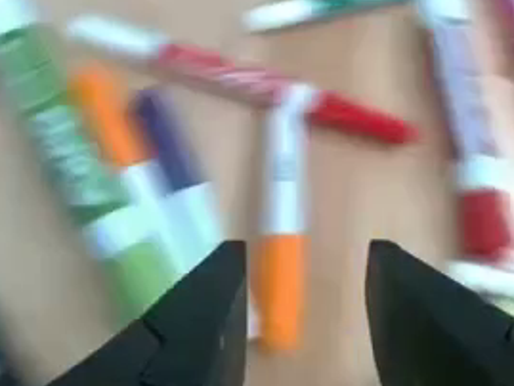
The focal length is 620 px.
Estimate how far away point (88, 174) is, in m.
0.180
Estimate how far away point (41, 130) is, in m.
0.181
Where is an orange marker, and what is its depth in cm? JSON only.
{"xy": [281, 257], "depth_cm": 20.2}
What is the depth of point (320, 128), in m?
0.239
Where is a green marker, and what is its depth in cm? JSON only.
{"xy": [341, 2], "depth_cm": 25.9}
